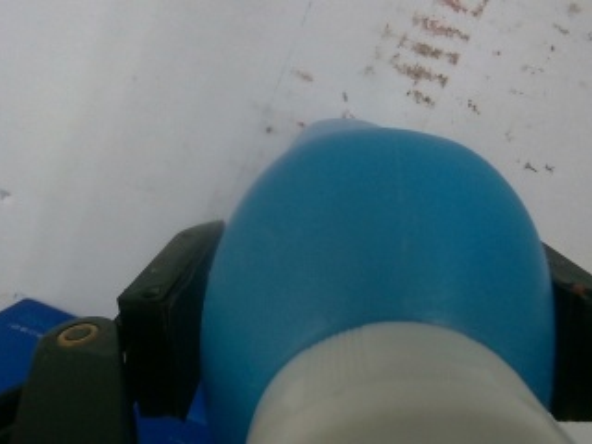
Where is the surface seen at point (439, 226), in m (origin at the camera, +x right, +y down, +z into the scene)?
(0.026, 0.001, 0.072)

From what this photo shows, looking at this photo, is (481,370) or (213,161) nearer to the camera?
(481,370)

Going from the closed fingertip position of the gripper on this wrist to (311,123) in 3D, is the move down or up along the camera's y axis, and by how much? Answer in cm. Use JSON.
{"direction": "up", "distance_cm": 5.8}

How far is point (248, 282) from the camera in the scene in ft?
0.247

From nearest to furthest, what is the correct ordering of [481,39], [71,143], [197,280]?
[197,280]
[481,39]
[71,143]

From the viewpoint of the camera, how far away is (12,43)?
20.3 centimetres

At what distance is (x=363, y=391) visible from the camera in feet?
0.163

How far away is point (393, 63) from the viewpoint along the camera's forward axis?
19.5 centimetres

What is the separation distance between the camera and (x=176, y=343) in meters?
0.080

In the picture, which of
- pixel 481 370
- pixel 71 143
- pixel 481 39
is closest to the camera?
pixel 481 370

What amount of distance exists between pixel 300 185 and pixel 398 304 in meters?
0.029

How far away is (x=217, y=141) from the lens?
0.686 feet

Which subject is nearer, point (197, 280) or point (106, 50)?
point (197, 280)

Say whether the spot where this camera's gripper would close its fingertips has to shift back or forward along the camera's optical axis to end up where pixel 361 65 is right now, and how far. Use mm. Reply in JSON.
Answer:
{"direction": "forward", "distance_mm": 83}

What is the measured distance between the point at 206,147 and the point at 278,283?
15.3cm

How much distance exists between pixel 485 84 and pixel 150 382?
196 mm

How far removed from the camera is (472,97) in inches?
7.76

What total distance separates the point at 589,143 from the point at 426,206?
182 mm

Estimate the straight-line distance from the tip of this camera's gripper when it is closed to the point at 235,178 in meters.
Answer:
0.114

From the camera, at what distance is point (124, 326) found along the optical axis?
77 millimetres

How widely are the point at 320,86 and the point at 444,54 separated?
0.062 metres

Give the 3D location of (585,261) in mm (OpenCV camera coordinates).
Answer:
(160, 22, 214)

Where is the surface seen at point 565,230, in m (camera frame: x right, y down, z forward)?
(0.146, 0.004, 0.211)

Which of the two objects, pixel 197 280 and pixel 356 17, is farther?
pixel 356 17

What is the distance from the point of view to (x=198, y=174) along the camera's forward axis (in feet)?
0.701

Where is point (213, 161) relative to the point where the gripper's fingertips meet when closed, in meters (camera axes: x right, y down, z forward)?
(-0.057, -0.039, 0.099)

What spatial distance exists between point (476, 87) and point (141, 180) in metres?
0.178
